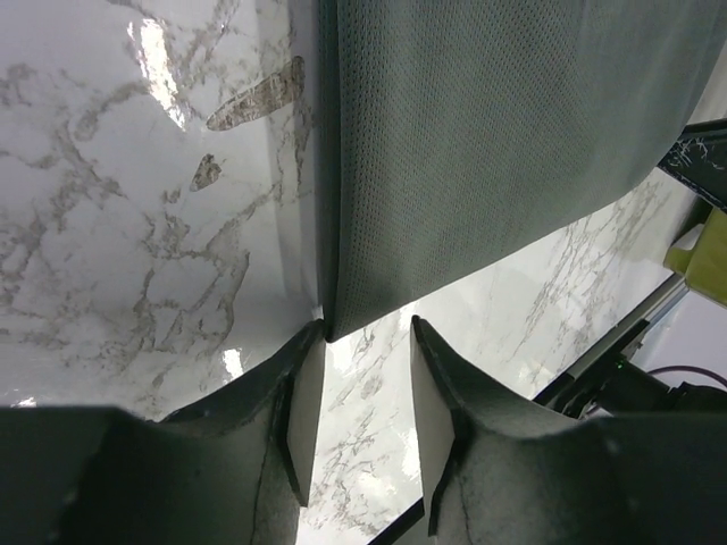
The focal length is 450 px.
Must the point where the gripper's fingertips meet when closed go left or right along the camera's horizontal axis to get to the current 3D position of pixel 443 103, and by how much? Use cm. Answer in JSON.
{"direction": "right", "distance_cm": 2.4}

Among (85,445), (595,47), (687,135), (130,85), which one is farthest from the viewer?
(687,135)

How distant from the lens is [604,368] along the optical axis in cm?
48.7

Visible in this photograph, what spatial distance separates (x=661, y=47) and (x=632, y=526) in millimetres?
253

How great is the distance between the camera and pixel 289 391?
92 mm

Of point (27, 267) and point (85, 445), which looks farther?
point (27, 267)

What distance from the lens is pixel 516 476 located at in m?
0.048

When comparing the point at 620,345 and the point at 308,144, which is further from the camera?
the point at 620,345

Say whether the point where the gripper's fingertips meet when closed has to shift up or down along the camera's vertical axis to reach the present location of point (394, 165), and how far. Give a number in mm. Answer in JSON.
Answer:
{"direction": "up", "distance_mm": 51}

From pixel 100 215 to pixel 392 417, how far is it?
0.173 meters

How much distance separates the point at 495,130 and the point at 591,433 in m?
0.143

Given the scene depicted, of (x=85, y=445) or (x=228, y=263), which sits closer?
(x=85, y=445)

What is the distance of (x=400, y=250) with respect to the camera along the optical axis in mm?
153

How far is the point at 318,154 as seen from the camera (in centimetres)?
11.9

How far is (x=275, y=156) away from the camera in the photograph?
0.363ft

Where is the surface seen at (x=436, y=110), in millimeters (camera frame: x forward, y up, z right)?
(134, 50, 20)

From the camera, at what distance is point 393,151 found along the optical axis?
130 millimetres

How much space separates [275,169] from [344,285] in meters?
0.047

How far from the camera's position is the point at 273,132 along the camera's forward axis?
0.351ft

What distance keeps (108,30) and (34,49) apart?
12 mm

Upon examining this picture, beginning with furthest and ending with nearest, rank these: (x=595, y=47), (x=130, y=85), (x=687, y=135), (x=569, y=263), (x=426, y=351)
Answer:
(x=569, y=263) > (x=687, y=135) > (x=595, y=47) > (x=426, y=351) > (x=130, y=85)

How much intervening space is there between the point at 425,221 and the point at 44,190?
0.109 metres

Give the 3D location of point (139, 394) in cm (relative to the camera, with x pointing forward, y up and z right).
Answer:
(11.9, -3.2, -6.2)

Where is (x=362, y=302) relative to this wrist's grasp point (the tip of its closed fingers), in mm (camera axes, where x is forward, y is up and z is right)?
(5, 9, -1)

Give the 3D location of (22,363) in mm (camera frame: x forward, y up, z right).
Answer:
(95, -19, -75)

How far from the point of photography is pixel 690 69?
24.6 cm

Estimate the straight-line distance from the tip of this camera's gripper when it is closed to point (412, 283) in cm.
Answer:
3.1
